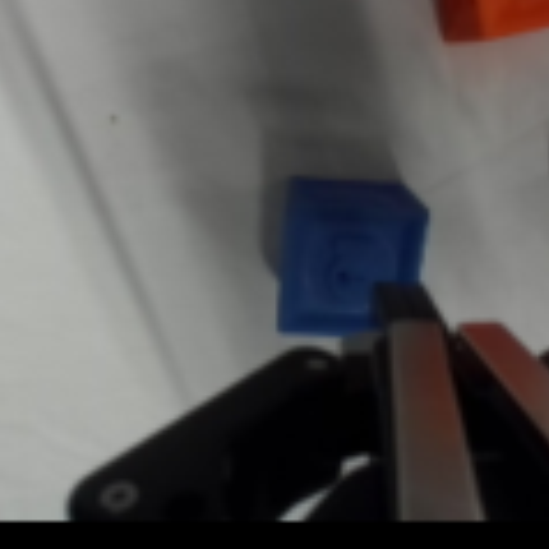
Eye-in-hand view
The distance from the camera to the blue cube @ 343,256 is 0.22 metres.
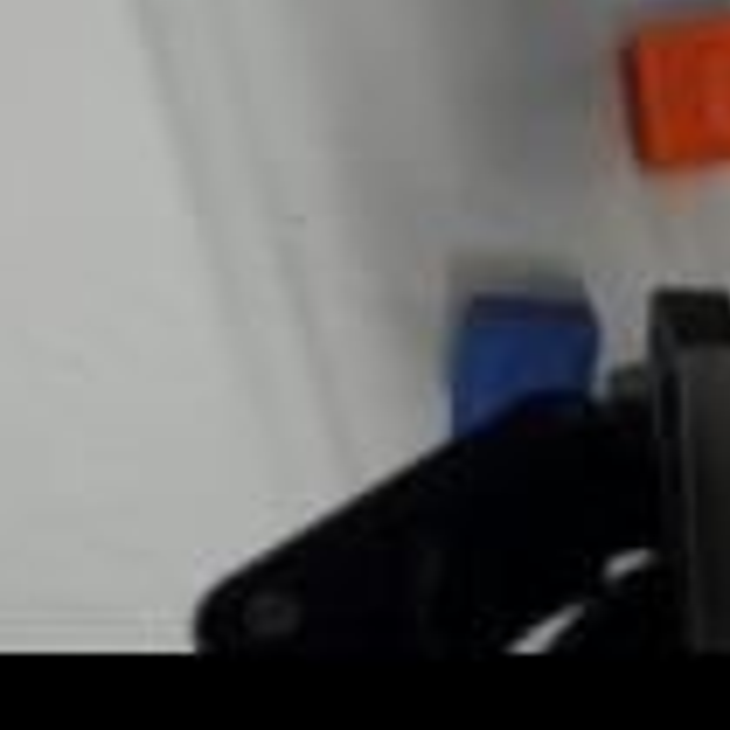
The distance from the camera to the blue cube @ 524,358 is 0.33 metres.
